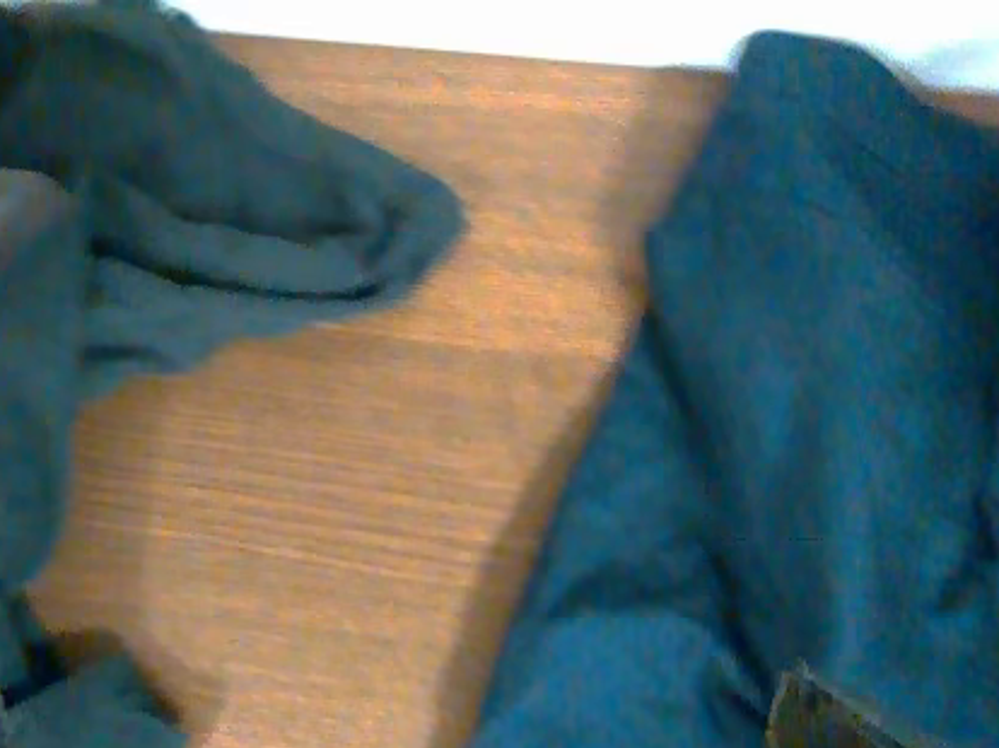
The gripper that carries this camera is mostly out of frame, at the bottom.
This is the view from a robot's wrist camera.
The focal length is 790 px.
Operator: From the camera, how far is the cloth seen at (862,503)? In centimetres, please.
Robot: 30.2
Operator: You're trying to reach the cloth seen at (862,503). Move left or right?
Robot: right
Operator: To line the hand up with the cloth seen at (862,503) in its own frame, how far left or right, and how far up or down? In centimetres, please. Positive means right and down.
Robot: (18.1, 8.4)
